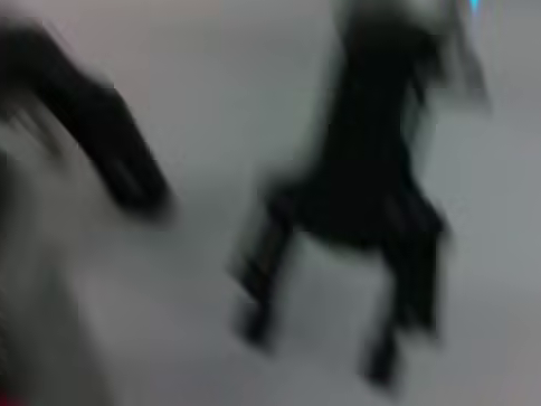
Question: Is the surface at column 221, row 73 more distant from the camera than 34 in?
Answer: no

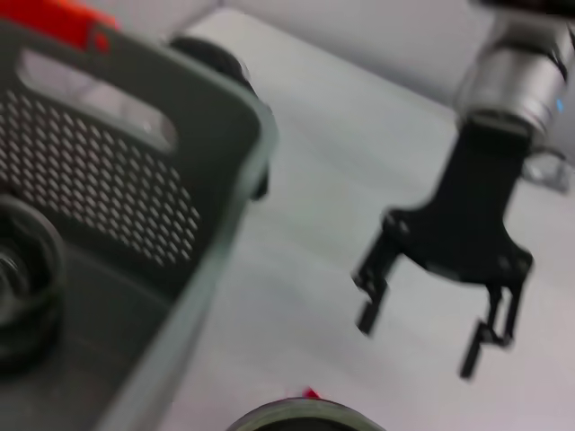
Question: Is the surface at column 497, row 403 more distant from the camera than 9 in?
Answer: yes

